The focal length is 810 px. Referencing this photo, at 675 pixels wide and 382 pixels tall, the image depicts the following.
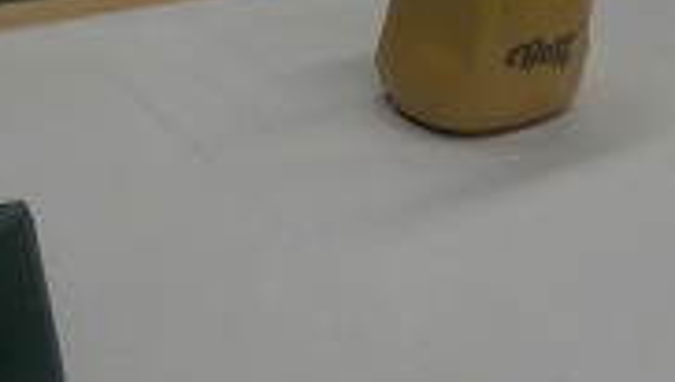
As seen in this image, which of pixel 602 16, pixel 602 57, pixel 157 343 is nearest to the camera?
pixel 157 343

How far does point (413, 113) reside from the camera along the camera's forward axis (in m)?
0.32

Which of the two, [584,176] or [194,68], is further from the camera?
[194,68]

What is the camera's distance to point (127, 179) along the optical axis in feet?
0.93

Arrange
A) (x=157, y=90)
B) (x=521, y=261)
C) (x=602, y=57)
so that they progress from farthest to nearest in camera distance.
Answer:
(x=602, y=57), (x=157, y=90), (x=521, y=261)

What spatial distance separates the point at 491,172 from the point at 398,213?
4.6 cm

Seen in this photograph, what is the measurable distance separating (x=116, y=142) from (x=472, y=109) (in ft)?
0.43

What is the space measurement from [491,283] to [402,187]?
0.06 metres

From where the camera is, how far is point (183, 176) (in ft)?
0.94

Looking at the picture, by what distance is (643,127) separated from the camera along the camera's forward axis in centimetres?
32.5

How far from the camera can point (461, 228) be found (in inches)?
10.15

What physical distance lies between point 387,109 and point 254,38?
97 mm

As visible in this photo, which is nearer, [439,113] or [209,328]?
[209,328]

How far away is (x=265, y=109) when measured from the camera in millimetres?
333

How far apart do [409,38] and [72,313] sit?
159 millimetres

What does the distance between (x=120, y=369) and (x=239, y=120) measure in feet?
0.47

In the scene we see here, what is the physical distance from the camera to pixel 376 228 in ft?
0.84

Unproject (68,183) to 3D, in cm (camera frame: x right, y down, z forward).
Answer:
(-8.9, -0.2, 28.0)

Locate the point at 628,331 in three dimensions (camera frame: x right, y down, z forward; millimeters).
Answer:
(80, 39, 213)

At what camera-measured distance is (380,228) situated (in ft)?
0.84

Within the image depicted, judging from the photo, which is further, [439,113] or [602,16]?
[602,16]

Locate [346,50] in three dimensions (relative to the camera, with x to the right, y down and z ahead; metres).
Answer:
(0.005, -0.066, 0.391)

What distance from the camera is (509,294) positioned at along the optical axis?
22.7cm
